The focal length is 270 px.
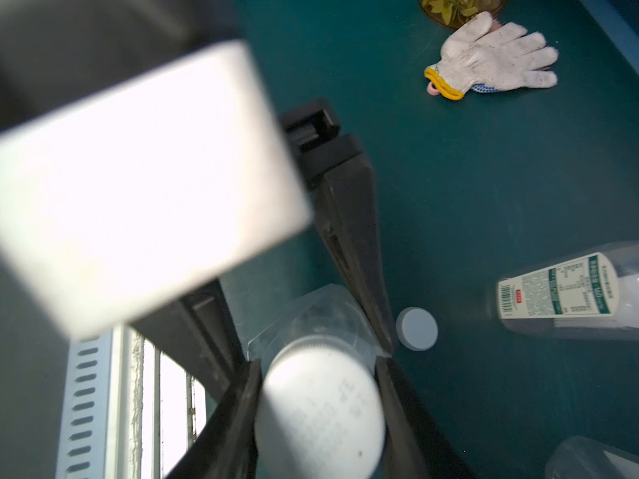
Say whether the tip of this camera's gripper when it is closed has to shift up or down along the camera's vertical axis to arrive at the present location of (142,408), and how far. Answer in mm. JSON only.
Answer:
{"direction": "down", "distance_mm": 105}

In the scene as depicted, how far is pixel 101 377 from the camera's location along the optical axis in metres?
0.262

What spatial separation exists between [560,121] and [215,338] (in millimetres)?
539

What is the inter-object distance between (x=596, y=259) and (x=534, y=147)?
0.246m

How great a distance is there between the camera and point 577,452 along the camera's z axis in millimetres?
267

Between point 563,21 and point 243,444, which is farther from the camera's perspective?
point 563,21

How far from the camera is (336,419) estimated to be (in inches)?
3.19

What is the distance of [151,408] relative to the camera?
259mm

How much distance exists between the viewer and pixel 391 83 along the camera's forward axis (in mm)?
402

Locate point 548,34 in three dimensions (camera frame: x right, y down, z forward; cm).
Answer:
(40.1, -33.4, 46.7)

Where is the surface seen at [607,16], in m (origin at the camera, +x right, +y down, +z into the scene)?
(0.518, -0.373, 0.480)

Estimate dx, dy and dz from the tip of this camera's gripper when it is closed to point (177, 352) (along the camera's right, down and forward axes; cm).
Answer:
(-4.9, -0.7, 0.1)

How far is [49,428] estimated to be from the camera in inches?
9.71

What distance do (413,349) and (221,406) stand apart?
0.263 metres

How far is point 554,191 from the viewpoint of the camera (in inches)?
14.51

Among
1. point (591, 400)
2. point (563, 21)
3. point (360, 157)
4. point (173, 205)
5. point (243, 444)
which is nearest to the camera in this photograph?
point (173, 205)

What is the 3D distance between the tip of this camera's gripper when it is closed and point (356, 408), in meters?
0.021

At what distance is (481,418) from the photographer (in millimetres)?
282

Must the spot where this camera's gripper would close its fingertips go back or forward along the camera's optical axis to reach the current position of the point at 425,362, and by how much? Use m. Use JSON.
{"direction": "forward", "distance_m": 0.195}

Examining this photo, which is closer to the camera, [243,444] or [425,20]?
[243,444]

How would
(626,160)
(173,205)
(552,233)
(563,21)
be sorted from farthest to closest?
(563,21) > (626,160) > (552,233) > (173,205)

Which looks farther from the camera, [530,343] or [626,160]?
[626,160]

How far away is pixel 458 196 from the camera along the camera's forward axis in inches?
13.95

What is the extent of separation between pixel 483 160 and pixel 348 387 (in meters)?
0.391

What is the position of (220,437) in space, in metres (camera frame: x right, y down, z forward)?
(-0.023, 0.042, 0.062)

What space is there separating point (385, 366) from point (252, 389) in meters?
0.042

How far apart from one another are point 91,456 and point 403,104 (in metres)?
0.515
